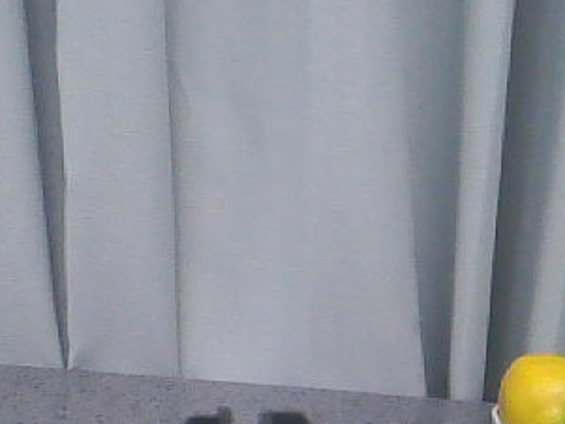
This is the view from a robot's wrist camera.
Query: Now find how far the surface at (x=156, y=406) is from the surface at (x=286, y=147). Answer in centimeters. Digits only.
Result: 20.9
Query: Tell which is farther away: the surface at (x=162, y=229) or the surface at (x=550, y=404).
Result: surface at (x=162, y=229)
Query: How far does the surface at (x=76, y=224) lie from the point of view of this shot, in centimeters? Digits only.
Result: 67.8
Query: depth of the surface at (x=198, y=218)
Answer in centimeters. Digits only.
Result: 68.9
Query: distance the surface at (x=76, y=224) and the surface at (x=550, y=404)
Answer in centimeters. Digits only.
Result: 35.4
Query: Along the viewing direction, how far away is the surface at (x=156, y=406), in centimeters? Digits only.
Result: 64.7
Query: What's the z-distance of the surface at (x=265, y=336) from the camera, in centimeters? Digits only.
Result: 70.3
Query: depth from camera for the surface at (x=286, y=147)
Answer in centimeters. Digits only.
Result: 67.4
